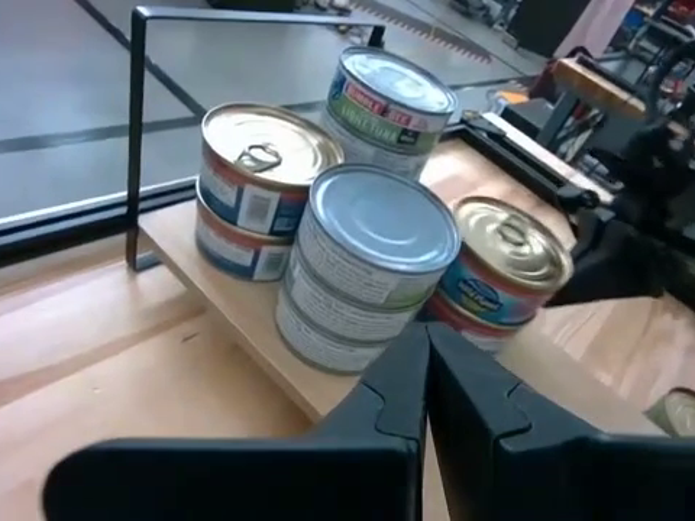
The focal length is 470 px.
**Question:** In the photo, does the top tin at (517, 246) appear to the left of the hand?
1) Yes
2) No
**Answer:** 2)

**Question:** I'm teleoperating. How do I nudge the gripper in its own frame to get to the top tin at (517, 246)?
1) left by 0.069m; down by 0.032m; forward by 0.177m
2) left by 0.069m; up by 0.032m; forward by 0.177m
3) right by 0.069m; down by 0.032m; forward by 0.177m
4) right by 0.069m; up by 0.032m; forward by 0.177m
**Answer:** 3)

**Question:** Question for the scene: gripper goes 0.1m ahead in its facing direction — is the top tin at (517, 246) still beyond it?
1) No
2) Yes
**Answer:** 2)

